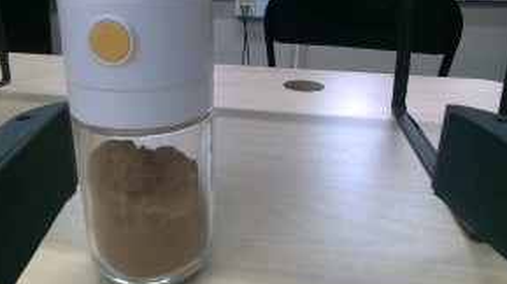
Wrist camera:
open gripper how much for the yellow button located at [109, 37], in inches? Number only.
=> 0.5
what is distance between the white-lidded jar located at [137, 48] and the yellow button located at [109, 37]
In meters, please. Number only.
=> 0.010
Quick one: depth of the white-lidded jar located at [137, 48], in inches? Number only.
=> 5.0
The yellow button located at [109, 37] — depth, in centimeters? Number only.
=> 12.6
